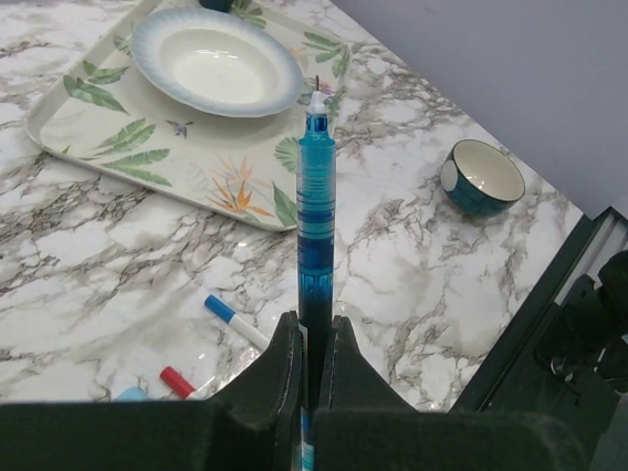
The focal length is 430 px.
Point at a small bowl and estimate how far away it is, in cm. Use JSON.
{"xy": [487, 196], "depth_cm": 55.2}
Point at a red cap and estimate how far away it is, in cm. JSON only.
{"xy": [170, 376], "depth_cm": 35.5}
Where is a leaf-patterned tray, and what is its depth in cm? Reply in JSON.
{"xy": [104, 121], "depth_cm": 47.6}
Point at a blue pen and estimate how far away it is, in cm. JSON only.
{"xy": [317, 146], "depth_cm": 9.9}
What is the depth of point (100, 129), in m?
0.47
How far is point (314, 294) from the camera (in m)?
0.12
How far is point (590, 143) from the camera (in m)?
0.72
